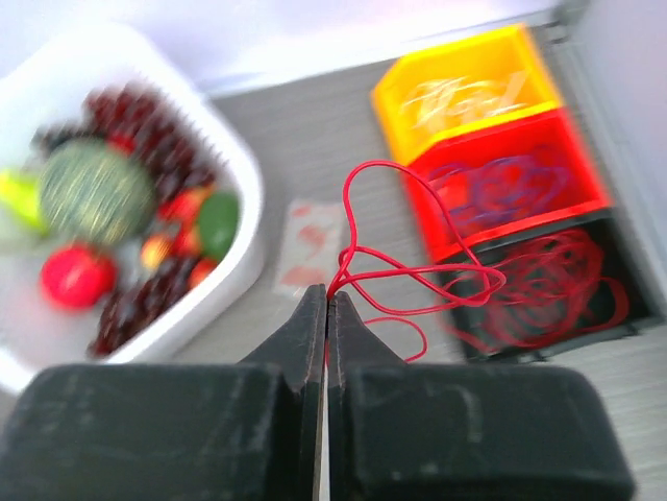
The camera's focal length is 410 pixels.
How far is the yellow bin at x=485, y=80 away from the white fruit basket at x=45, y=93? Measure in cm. It's about 53.6 cm.
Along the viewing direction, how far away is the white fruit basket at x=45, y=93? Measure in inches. 18.4 in, roughly.
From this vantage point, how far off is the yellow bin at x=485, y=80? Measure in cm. Depth: 53.0 cm.
